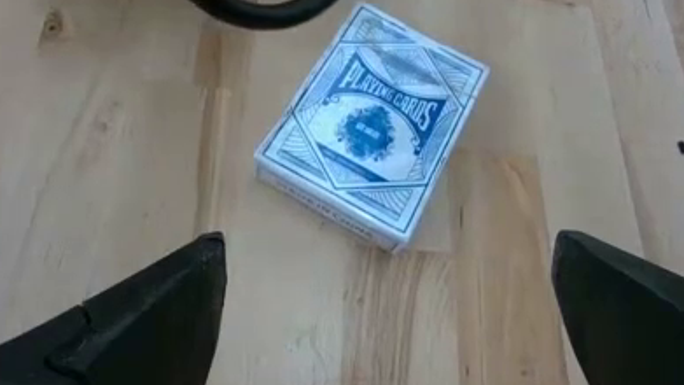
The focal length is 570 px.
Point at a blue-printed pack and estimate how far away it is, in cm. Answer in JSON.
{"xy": [355, 149], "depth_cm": 21.8}
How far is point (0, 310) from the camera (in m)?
0.189
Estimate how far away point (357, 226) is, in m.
0.213
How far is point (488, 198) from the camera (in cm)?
24.1
